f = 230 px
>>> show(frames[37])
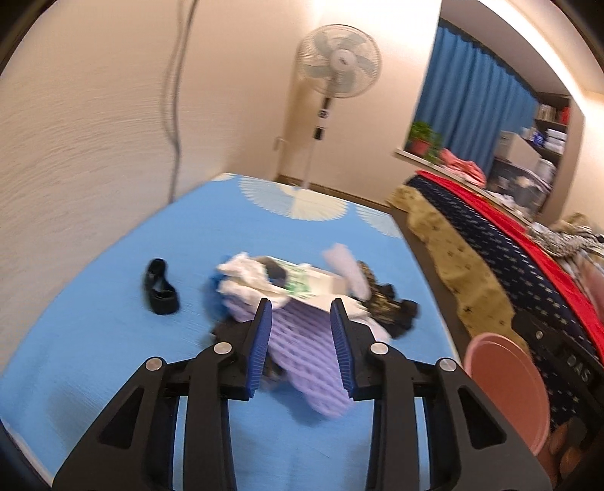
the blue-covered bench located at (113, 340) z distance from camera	14.6 cm
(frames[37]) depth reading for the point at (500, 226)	46.7 cm
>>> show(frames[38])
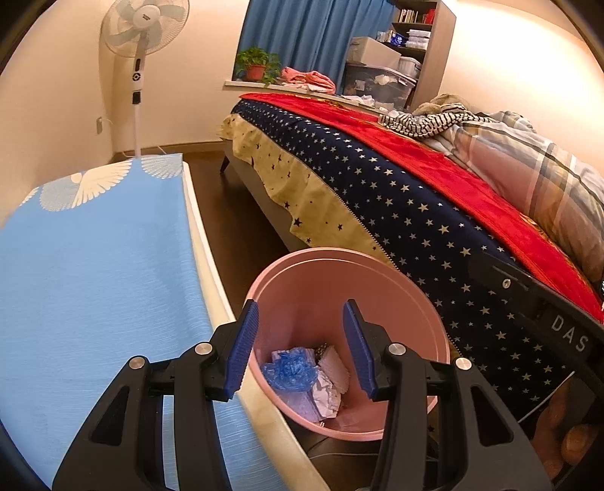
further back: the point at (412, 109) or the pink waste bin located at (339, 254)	The point at (412, 109)
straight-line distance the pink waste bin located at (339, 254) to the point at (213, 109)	141.1 cm
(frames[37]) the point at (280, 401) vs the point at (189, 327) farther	The point at (189, 327)
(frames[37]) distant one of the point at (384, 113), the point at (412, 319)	The point at (384, 113)
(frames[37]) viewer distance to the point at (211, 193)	43.8 cm
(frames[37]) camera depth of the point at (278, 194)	52.4 cm
